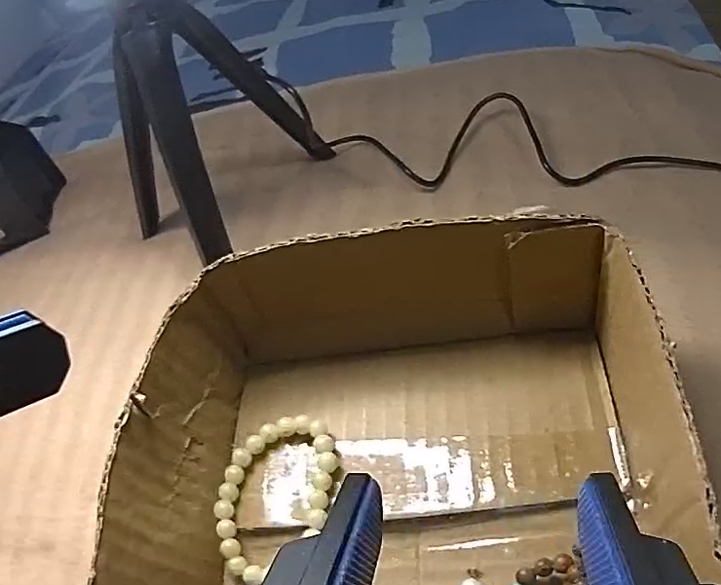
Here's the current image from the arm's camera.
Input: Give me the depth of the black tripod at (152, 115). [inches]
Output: 10.5in
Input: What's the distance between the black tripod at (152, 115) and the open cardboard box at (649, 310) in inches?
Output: 9.1in
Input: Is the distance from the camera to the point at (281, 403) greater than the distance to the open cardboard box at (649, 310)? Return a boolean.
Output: true
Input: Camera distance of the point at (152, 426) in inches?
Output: 8.0in
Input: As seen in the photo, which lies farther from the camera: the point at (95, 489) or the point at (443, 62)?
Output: the point at (443, 62)
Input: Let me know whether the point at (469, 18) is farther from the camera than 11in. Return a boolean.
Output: true
